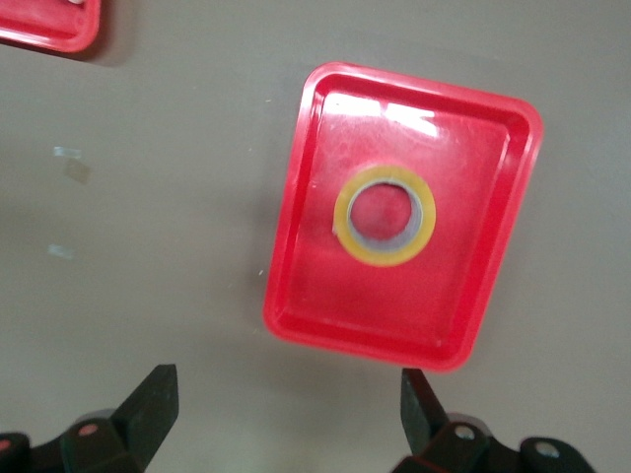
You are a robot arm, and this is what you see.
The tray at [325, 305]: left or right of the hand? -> right
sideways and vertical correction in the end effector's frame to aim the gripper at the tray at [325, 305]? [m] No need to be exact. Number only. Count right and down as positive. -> 0.02, 0.07
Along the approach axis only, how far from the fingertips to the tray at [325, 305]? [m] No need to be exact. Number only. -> 0.33
